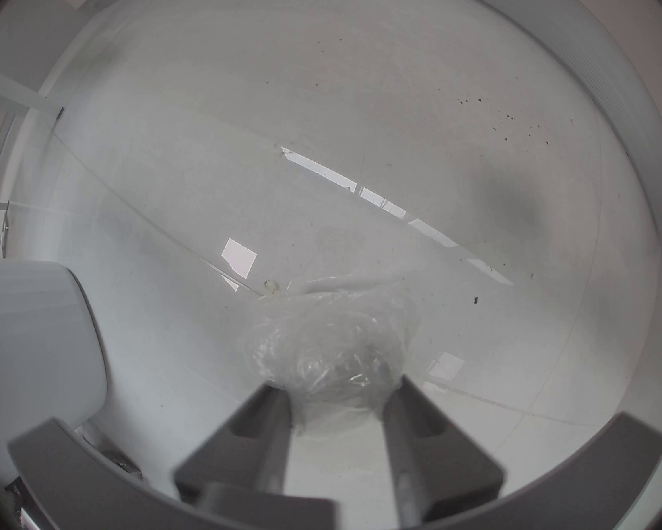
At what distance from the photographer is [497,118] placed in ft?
0.36

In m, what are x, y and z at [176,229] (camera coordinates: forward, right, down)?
(0.120, -0.106, -0.024)

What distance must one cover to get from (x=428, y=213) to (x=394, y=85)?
3.73 inches

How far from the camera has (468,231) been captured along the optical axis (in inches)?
4.59

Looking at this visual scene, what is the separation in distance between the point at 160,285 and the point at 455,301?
0.667 ft

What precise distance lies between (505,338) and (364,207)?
0.14m

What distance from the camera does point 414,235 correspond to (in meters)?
0.12

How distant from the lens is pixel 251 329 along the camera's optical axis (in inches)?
4.79

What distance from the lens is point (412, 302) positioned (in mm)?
120

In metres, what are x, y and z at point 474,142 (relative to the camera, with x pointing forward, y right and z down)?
(0.112, 0.101, -0.084)

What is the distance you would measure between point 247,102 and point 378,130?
0.305 ft

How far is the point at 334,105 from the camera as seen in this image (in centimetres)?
11.2

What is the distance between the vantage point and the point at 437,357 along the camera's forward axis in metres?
0.12

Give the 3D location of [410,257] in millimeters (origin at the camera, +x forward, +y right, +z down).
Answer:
(118, 47, -4)

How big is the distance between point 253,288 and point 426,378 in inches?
5.07

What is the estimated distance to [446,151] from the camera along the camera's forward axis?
113 millimetres

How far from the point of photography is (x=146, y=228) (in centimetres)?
12.0

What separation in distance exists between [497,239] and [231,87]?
22.0 cm
